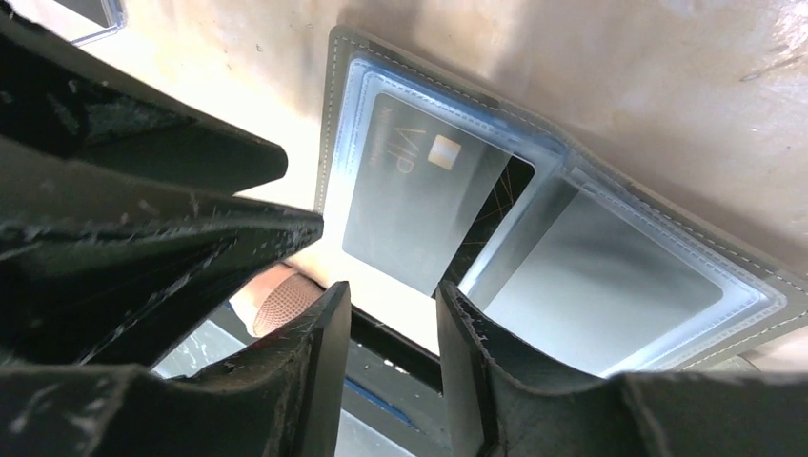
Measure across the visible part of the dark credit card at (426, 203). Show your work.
Actual size: about 5.4 cm
Endpoints: (358, 170), (490, 235)
Size in the image = sqrt((490 - 358)^2 + (235 - 170)^2) = 147 px
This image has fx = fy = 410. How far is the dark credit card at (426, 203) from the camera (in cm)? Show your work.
Depth = focal length * actual size / size in the image = 410 * 5.4 / 147 = 15.1 cm
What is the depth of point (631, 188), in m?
0.121
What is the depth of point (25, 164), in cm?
6.6
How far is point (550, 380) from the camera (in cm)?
6.6
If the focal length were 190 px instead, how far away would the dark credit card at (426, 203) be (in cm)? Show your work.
Depth = focal length * actual size / size in the image = 190 * 5.4 / 147 = 7.0 cm
